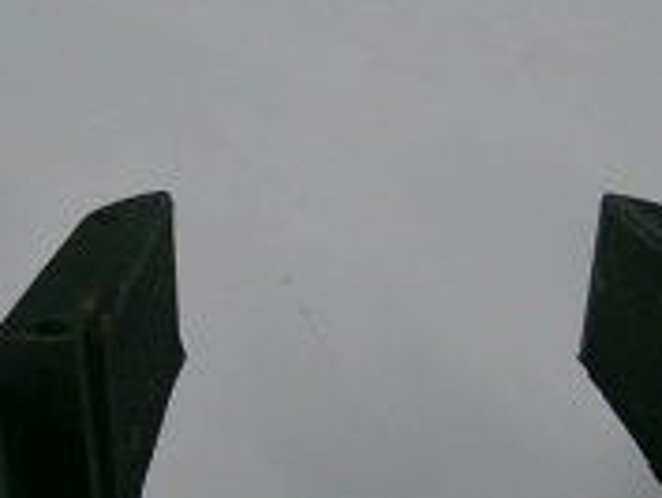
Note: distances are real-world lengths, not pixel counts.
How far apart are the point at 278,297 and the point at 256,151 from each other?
2.72 inches

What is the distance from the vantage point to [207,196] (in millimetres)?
294

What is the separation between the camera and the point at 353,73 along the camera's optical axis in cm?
33.2

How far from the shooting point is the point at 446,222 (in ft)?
0.912

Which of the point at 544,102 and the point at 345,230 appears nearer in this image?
the point at 345,230

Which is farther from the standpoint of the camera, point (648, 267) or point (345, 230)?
point (345, 230)

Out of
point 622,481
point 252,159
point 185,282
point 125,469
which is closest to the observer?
point 125,469

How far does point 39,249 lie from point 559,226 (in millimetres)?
179

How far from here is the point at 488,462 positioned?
0.734 ft

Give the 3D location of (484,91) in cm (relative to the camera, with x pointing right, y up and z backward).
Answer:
(6.0, 6.2, -31.9)

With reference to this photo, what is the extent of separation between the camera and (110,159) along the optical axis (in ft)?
1.018

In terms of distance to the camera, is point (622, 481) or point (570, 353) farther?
point (570, 353)

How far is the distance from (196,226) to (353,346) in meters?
0.075

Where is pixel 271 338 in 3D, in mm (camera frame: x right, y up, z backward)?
(-19, -28, -254)

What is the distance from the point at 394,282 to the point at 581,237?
64 millimetres

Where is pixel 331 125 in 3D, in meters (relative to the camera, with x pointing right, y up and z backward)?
(0.000, 0.048, -0.313)

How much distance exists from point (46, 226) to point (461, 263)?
0.484 ft

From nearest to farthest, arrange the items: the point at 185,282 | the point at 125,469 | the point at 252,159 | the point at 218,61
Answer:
the point at 125,469, the point at 185,282, the point at 252,159, the point at 218,61

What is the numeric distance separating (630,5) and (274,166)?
0.568ft

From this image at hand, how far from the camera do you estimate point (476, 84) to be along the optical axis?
1.056 feet

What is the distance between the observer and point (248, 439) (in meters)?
0.233

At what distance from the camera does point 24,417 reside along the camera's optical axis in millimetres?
71

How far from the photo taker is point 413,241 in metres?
0.273
